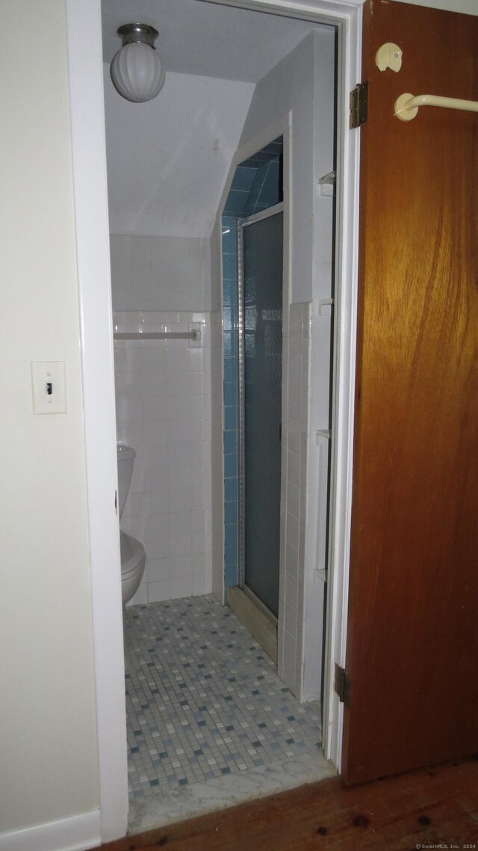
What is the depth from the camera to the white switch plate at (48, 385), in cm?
134.0
